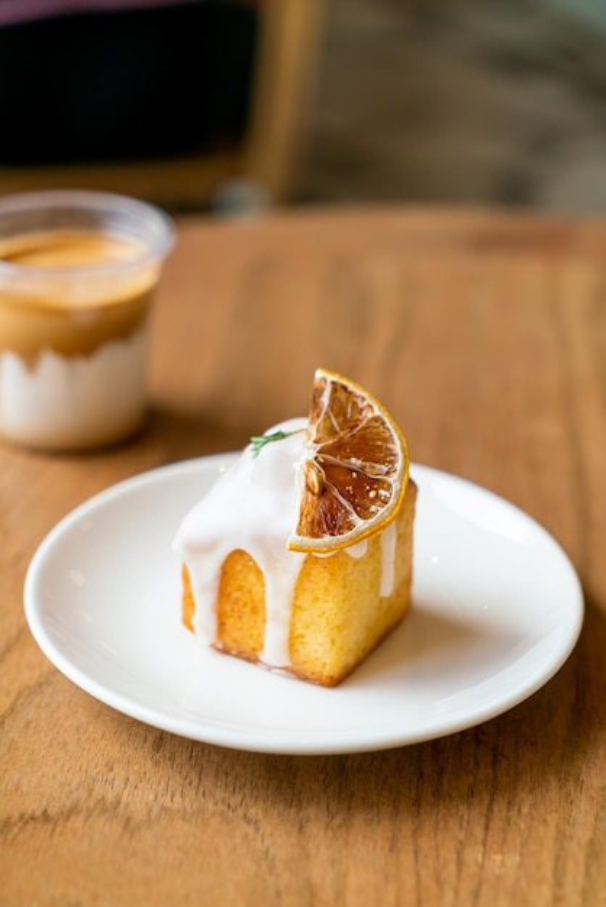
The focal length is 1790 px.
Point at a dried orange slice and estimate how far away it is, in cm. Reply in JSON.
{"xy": [347, 468], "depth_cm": 50.9}
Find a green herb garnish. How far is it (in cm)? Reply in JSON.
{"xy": [268, 439], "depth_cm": 52.7}
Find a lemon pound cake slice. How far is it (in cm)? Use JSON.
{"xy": [305, 541], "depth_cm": 48.9}
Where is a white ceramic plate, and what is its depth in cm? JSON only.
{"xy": [251, 707], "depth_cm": 49.5}
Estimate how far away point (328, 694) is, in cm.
50.3
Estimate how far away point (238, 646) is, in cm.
52.4
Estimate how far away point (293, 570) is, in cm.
50.7
